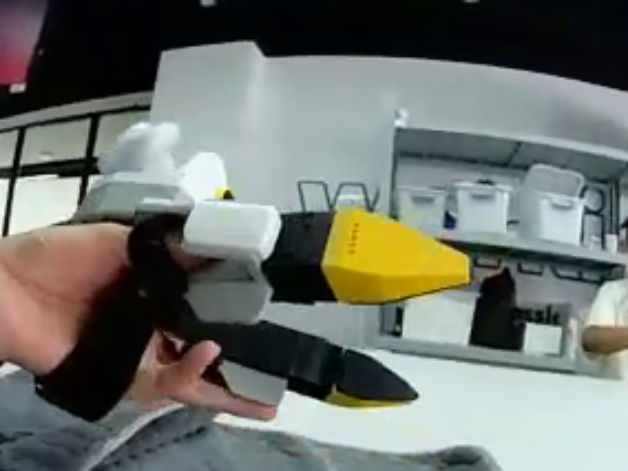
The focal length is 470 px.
### In terms of depth, which comes first from the camera: point [222, 463] or point [461, 330]?
Point [222, 463], I think.

### Tell me how far into the scene point [394, 253] sits, measured from the camera. [feet]
It's 0.5 ft away.

### I want to know how far point [43, 208] is from the camera. [feet]
Estimated at 12.8 ft.

